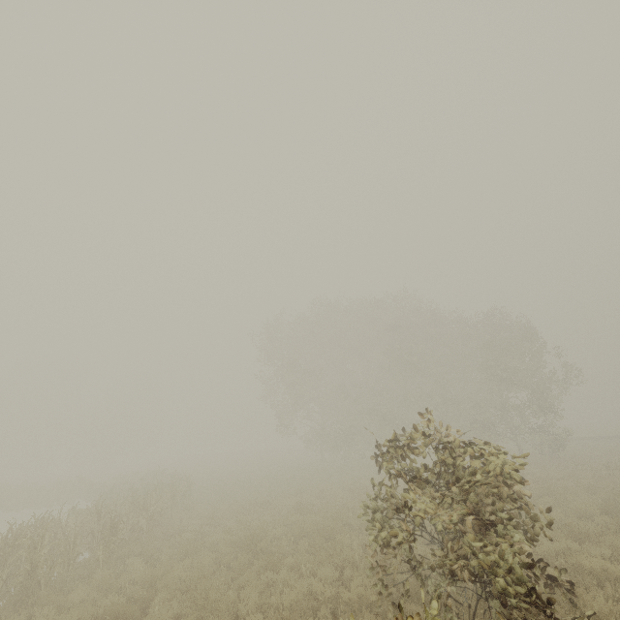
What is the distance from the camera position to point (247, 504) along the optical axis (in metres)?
16.7

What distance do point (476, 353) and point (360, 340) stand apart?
10.3 meters

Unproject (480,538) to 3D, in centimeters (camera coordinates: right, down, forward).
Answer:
(274, 366, 498)

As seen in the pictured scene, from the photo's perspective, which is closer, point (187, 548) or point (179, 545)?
point (187, 548)

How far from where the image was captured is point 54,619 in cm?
673

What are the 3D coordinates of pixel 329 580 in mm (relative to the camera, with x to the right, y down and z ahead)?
(488, 6657, 7621)

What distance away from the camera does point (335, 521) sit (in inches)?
441

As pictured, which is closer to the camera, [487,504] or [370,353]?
[487,504]

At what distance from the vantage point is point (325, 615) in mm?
6637

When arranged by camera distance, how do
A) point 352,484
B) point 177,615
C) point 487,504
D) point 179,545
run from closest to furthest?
point 487,504 → point 177,615 → point 179,545 → point 352,484

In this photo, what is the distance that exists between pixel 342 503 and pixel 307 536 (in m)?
4.78

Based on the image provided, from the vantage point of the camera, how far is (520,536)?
444 cm

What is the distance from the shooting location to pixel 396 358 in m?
27.3

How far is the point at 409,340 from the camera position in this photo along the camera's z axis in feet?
95.3

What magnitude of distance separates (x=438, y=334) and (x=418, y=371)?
3790 millimetres

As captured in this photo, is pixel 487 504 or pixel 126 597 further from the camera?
pixel 126 597

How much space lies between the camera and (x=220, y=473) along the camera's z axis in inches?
1303

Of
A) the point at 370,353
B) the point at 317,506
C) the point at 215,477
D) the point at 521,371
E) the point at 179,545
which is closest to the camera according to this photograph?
the point at 179,545

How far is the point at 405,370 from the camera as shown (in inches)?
1070

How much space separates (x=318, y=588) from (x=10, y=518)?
29.2 m

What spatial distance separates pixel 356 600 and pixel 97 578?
728 cm
